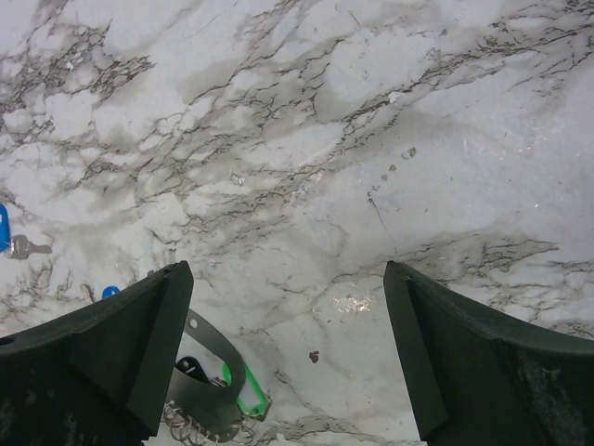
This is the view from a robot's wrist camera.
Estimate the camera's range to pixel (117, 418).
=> 9.2 cm.
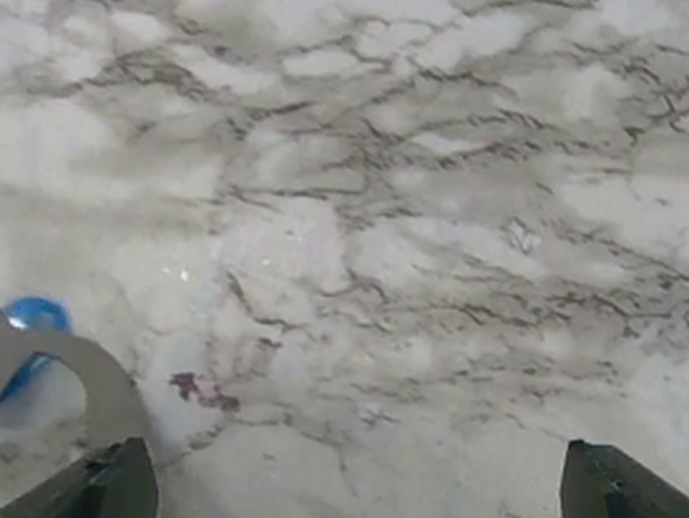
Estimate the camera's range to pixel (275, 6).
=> 32.4 cm.
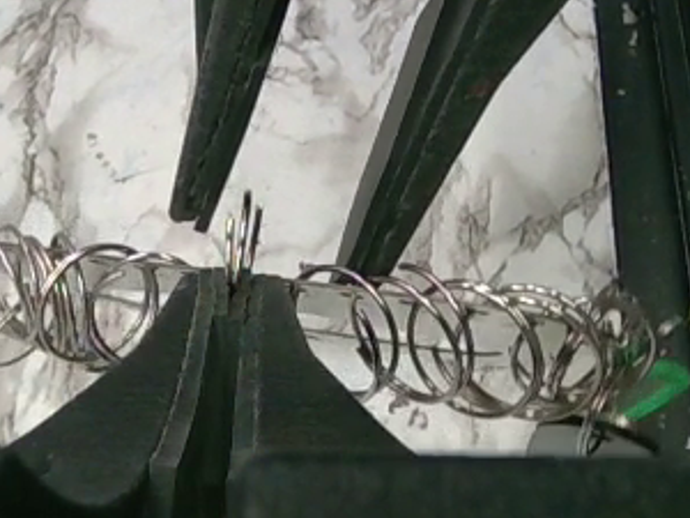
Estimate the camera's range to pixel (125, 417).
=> 8.5 cm.
